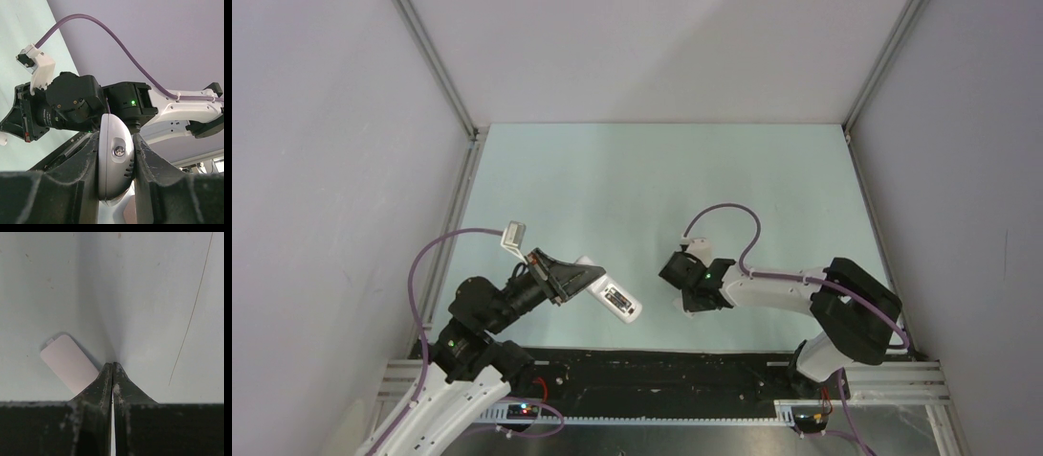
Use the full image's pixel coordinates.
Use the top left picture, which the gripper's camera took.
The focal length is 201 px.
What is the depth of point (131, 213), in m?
0.769
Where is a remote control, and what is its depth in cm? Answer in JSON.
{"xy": [115, 159], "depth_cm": 10.0}
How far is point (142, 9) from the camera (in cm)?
76.1
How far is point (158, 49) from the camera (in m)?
0.784
